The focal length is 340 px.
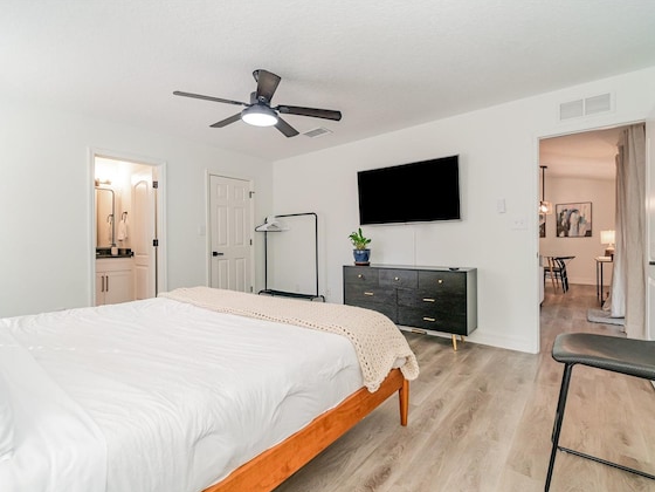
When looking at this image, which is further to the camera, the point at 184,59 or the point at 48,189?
the point at 48,189

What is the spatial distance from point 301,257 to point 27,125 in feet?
11.4

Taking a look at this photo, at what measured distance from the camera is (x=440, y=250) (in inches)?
157

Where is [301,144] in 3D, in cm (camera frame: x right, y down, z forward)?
(-36, -137, 466)

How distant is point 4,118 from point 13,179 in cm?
53

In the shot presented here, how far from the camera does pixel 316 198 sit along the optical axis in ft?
16.6

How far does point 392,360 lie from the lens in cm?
184

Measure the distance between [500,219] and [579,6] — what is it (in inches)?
75.7

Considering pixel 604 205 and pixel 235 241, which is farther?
pixel 604 205

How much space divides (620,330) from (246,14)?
16.3ft

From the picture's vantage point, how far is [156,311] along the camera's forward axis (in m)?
2.25

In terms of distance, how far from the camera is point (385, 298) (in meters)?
3.88

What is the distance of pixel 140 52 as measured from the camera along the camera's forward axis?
2340 mm

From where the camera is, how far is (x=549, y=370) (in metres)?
2.89

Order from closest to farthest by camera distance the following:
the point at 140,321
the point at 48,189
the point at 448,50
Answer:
the point at 140,321
the point at 448,50
the point at 48,189

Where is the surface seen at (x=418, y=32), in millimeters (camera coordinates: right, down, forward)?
(570, -1350, 2190)

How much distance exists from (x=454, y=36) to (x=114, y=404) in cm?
265

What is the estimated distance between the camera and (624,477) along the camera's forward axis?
162 centimetres

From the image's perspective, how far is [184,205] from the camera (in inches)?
170

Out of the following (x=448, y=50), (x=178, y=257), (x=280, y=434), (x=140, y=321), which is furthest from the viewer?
(x=178, y=257)

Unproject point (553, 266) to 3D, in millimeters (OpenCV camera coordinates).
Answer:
(4502, 409, 6966)

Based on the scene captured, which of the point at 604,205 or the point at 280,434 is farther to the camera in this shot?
the point at 604,205

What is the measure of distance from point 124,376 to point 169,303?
1320mm
